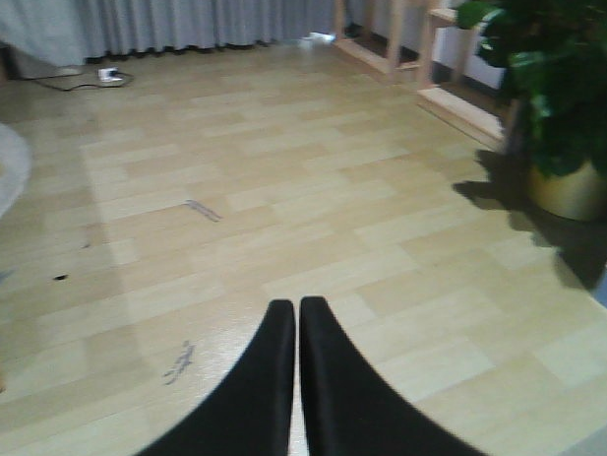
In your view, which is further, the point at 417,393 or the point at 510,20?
the point at 510,20

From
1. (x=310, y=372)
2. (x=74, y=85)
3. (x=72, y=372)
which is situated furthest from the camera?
(x=74, y=85)

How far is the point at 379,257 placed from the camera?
1.50 m

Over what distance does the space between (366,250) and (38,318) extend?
3.110ft

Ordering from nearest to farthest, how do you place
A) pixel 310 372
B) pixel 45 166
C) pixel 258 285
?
pixel 310 372 < pixel 258 285 < pixel 45 166

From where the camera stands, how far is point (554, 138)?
61.39 inches

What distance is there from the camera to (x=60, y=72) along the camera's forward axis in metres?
2.59

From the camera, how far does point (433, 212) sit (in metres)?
1.71

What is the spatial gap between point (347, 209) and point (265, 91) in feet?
3.76

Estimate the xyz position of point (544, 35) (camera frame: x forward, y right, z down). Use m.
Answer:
(1.524, 0.753, -0.601)

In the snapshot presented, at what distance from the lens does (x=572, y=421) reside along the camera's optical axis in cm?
115.5

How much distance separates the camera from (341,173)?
6.271 feet

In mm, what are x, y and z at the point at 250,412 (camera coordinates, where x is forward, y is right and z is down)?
(91, -10, 34)

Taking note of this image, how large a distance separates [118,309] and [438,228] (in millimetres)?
1027

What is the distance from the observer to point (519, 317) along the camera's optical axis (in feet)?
4.67

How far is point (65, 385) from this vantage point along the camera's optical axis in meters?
1.17

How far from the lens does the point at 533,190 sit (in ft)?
6.16

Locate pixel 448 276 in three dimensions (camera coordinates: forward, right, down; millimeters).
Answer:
(1532, 449, 149)

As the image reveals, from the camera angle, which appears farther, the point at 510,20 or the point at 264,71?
the point at 264,71

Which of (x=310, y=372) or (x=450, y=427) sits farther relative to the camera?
(x=450, y=427)

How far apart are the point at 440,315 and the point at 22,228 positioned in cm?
137.0

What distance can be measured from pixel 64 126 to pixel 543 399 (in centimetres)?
204.6

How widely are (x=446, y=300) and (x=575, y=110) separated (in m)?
0.70
